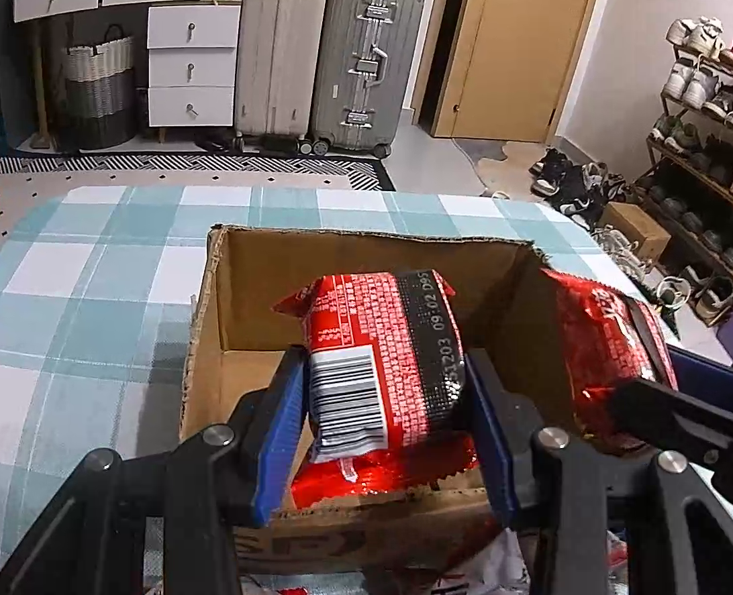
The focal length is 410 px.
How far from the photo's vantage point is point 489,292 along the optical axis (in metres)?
0.275

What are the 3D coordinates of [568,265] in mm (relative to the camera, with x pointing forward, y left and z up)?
(388, -207, 30)

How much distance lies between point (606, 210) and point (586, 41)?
132.2 centimetres

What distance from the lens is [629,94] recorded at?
1.740 meters

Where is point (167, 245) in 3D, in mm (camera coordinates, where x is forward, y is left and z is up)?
(375, 198, 48)

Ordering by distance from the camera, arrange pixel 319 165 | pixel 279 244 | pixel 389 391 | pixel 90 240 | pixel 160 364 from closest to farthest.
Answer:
pixel 389 391 → pixel 279 244 → pixel 160 364 → pixel 90 240 → pixel 319 165

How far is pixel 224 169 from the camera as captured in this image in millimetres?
1458

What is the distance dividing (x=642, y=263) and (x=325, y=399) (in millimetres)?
1484

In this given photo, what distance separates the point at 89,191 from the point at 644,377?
1.828 ft

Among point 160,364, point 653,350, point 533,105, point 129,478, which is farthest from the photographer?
point 533,105

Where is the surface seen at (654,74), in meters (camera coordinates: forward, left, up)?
(1.519, -1.495, 1.119)

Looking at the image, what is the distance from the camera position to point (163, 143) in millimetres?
1529

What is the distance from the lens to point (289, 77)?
1420mm

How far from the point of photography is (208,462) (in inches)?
2.66

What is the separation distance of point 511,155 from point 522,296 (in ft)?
6.865

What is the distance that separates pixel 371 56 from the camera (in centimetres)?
140.0

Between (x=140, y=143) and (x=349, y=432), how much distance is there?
6.048 feet

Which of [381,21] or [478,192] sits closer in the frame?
[381,21]

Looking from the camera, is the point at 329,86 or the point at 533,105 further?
the point at 533,105

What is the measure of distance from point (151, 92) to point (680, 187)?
2.274 metres

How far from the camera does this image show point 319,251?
236 millimetres

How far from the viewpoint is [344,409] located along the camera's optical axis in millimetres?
98
